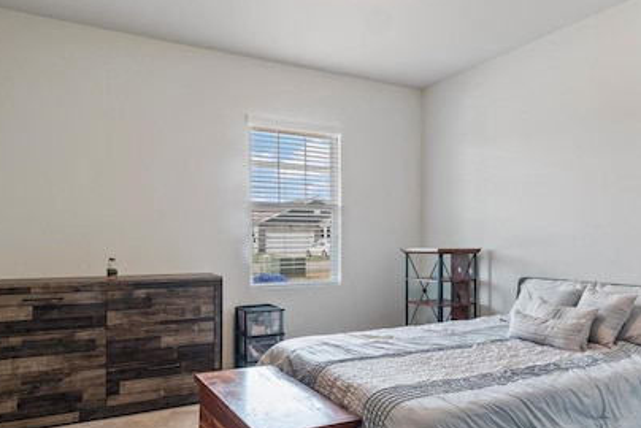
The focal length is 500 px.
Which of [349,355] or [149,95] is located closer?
[349,355]

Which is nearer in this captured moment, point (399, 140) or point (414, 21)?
point (414, 21)

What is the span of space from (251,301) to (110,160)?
1626mm

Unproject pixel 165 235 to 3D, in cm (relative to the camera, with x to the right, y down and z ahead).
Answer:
(-126, 18, 429)

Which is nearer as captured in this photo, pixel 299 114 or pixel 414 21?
pixel 414 21

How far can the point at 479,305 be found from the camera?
4528 mm

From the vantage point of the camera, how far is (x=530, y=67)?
13.5 ft

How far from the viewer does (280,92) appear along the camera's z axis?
4793 mm

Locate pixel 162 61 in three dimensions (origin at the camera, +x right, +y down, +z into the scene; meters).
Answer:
(-1.27, -1.24, 4.37)

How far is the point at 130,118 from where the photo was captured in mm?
4245

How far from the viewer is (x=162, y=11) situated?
3832mm

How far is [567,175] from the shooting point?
12.4 ft

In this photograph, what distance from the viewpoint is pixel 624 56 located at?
3.39m

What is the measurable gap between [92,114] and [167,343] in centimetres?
185

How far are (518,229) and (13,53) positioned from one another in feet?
13.4

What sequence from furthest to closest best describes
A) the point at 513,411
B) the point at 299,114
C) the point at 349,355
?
the point at 299,114
the point at 349,355
the point at 513,411

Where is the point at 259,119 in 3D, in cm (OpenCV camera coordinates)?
(-53, -84, 469)

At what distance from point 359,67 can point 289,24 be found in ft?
3.52

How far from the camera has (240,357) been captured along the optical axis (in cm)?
434

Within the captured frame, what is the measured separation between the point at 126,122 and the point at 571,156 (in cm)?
350

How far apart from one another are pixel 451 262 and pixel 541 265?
31.9 inches

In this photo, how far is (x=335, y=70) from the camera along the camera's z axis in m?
4.96

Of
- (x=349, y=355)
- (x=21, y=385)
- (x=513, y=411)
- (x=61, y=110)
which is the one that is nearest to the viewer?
(x=513, y=411)
